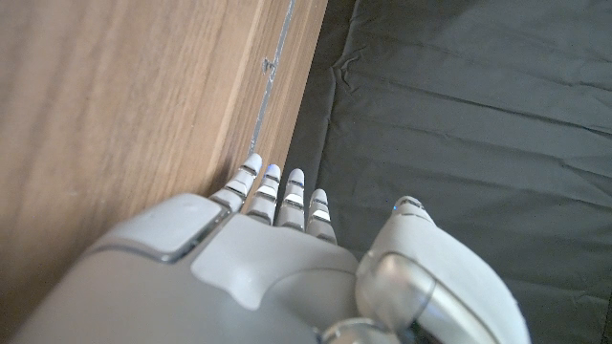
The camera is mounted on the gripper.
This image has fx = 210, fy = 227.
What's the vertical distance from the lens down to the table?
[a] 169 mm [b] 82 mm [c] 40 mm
b
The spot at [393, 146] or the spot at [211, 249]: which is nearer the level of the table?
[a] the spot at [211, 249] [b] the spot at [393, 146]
a
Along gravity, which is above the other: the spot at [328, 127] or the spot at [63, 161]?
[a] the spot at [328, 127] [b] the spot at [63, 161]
a
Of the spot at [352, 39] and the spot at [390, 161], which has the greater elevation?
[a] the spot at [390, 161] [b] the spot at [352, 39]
a
